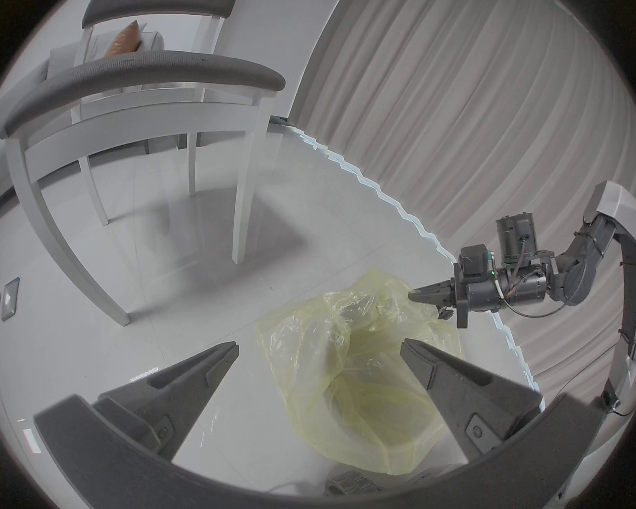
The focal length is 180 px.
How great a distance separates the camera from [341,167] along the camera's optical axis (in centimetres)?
141.8

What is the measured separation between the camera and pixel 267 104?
0.700ft

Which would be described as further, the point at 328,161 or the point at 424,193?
the point at 328,161

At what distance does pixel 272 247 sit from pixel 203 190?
39.2 cm

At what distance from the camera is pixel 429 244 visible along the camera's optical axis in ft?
3.672

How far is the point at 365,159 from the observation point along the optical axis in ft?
4.433

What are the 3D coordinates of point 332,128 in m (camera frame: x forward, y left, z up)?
(1.431, -0.142, 1.161)

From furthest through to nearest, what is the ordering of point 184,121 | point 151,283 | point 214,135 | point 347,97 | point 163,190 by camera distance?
point 347,97 > point 214,135 > point 163,190 > point 151,283 > point 184,121

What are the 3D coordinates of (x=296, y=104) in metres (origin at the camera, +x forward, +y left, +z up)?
(1.578, 0.224, 1.632)

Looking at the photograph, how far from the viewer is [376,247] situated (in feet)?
2.647

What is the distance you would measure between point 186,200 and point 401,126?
1410 mm

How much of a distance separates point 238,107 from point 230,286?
0.392 m

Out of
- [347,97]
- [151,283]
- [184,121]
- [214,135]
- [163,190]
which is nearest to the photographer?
[184,121]

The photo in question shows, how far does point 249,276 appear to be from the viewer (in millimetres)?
470

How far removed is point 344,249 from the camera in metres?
0.702

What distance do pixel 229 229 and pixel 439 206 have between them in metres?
1.277

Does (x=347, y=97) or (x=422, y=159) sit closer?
(x=422, y=159)

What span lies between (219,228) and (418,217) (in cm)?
129.8

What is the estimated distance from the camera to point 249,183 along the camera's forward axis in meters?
0.314

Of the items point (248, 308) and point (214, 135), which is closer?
point (248, 308)

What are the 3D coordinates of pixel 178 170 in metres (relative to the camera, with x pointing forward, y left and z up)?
(0.630, 0.630, 0.384)

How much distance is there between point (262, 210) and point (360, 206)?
606 millimetres

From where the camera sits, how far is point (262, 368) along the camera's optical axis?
0.336m
